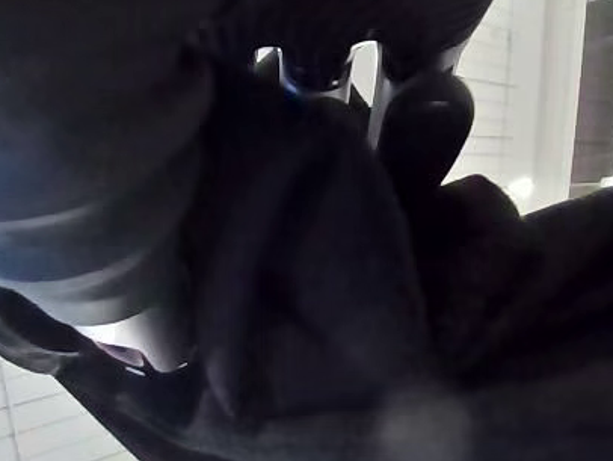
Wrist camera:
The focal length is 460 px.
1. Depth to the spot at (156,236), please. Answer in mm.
63 mm
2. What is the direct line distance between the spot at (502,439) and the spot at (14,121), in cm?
9.2 cm
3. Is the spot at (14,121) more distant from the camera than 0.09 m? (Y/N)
N
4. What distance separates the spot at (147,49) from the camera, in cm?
4.8 cm
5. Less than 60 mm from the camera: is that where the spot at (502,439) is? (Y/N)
N
